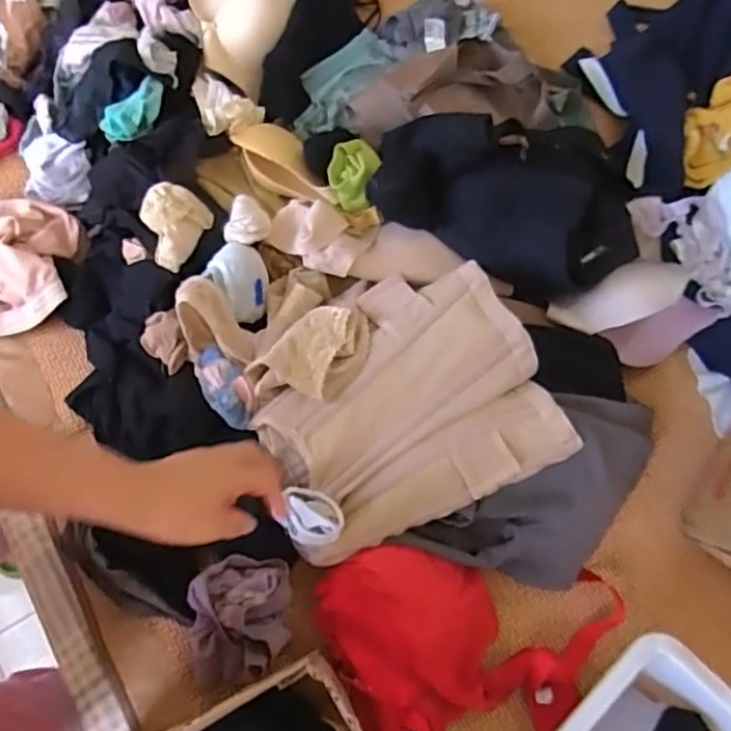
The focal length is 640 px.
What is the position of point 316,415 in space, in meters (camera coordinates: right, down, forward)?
(-0.049, 0.050, 0.633)

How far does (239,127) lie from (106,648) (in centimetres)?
58.4

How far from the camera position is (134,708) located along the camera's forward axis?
2.034 ft

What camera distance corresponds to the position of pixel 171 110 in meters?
0.76

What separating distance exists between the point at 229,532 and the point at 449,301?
1.008 feet

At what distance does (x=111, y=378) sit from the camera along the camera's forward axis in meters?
0.70

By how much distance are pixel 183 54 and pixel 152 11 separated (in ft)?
0.20

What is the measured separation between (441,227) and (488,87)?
0.640ft

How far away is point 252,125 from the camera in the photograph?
753mm

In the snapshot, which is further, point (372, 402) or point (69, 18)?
point (69, 18)

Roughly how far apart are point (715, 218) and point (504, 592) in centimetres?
51.4

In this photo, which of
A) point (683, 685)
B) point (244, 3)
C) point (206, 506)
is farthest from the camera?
point (244, 3)

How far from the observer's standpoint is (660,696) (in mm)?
573

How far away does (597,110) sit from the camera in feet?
2.76

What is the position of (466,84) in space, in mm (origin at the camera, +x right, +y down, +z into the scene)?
(121, -335, 762)

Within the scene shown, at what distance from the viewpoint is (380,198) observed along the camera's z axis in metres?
0.68

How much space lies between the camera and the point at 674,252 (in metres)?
0.77

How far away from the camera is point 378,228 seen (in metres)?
0.73

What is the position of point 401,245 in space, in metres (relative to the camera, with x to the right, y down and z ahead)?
(0.040, -0.132, 0.705)

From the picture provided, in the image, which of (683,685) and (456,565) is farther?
(456,565)

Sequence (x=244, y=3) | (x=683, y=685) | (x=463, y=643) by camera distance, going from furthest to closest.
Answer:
(x=244, y=3)
(x=463, y=643)
(x=683, y=685)

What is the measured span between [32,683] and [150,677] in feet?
0.64
